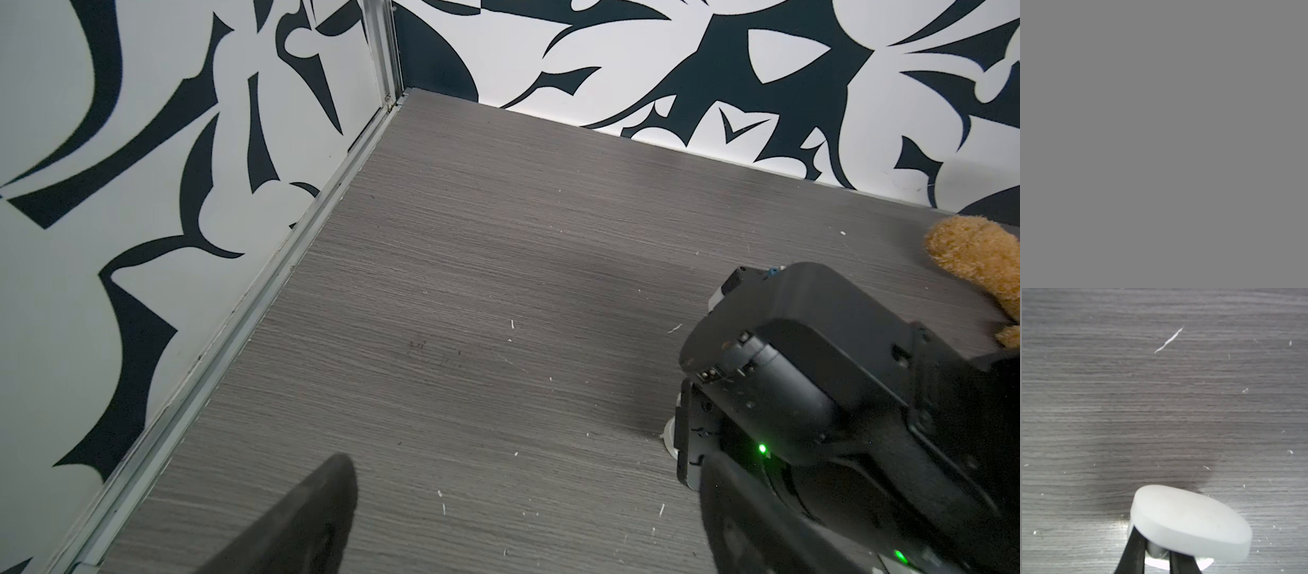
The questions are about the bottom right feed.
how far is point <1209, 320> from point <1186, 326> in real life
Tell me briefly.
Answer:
In the real scene, point <1186, 326> and point <1209, 320> are separated by 0.016 meters, point to point.
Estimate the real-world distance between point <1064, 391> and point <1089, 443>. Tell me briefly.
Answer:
Measured point to point, point <1064, 391> and point <1089, 443> are 0.037 meters apart.
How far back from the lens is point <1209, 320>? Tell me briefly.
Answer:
Measured from the camera, point <1209, 320> is 0.110 meters away.
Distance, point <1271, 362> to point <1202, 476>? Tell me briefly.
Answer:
The 3D distance between point <1271, 362> and point <1202, 476> comes to 0.088 meters.
